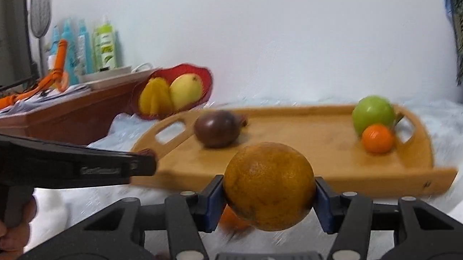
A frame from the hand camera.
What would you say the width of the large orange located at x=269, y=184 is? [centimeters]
~4.1 centimeters.
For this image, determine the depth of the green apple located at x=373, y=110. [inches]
~12.4 inches.
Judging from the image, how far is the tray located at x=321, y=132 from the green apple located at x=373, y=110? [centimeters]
~9.0 centimeters.
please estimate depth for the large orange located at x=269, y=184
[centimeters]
~11.2 centimeters.
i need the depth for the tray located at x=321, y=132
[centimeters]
~37.9 centimeters.
